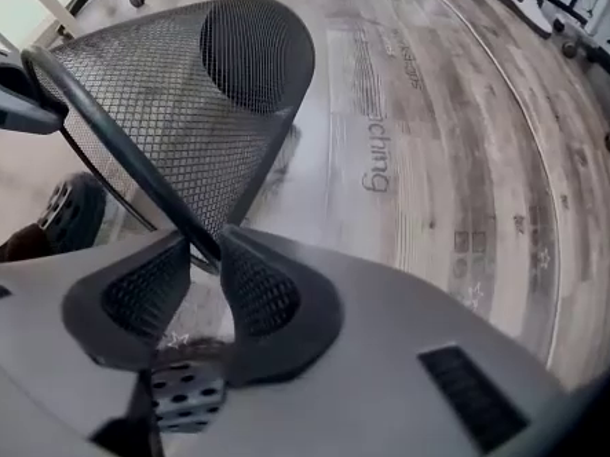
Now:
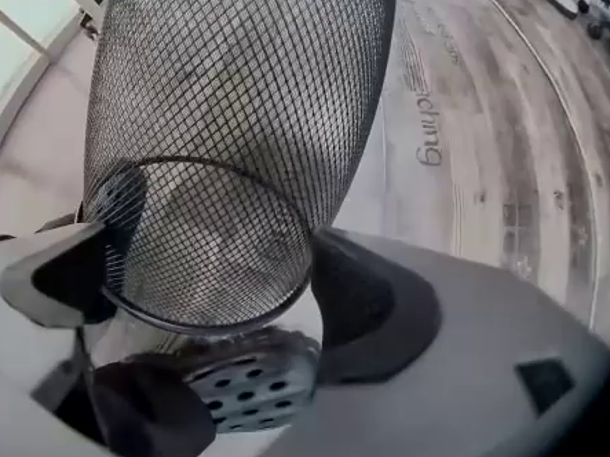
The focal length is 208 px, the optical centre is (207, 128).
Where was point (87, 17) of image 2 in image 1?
[62, 27]
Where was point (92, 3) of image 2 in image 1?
[68, 15]
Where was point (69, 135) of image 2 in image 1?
[41, 144]
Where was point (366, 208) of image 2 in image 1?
[306, 233]
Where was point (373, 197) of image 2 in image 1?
[313, 221]
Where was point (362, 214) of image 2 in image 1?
[301, 236]
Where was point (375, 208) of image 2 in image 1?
[314, 232]
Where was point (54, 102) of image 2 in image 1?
hidden
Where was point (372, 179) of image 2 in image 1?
[313, 203]
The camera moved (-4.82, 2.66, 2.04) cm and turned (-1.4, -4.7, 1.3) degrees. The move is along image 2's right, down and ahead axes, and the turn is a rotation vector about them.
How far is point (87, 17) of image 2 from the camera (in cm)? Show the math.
Same point in image 1: (62, 27)
Lens distortion: too large to triangulate
Estimated depth ~ 83.0 cm
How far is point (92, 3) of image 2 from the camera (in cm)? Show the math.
Same point in image 1: (68, 15)
Lens distortion: too large to triangulate
Estimated depth ~ 54.9 cm
